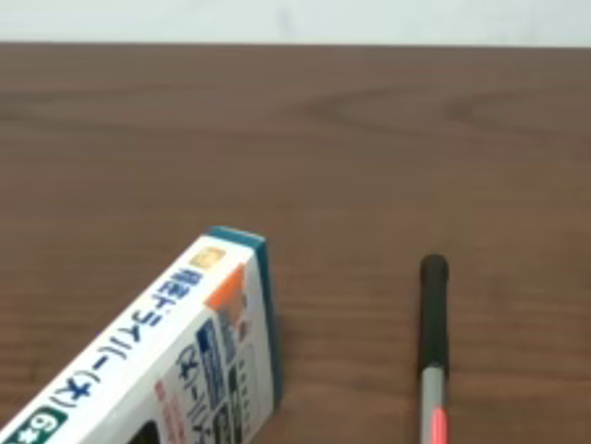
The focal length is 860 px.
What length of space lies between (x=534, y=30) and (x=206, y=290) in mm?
403

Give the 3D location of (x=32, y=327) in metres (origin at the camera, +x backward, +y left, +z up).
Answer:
(-0.387, 0.107, -0.045)

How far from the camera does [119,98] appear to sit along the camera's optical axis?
22.25 inches

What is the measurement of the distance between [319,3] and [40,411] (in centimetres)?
42.4

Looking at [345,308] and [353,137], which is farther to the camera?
[353,137]

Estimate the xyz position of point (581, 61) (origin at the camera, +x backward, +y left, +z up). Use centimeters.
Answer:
(-57.2, -19.8, 11.2)

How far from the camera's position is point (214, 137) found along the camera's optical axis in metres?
0.51

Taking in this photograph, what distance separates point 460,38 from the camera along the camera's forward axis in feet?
1.97

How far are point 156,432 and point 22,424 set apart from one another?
0.130 ft

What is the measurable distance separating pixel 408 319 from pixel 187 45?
0.33 meters

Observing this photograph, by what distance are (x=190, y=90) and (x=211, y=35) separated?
74 millimetres

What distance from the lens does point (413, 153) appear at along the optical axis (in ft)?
1.60

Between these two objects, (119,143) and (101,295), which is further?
(119,143)

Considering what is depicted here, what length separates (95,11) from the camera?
24.63 inches

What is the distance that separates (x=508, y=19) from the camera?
58.7 cm

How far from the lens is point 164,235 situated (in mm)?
439

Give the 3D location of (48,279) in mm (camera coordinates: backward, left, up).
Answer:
(-415, 108, -27)

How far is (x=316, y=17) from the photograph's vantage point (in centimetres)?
60.6

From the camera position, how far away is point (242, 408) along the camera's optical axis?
1.006 feet

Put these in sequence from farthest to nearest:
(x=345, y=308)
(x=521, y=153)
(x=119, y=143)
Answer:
(x=119, y=143) → (x=521, y=153) → (x=345, y=308)

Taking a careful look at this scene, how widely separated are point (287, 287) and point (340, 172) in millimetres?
102

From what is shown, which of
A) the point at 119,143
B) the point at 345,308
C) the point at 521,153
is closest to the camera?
the point at 345,308
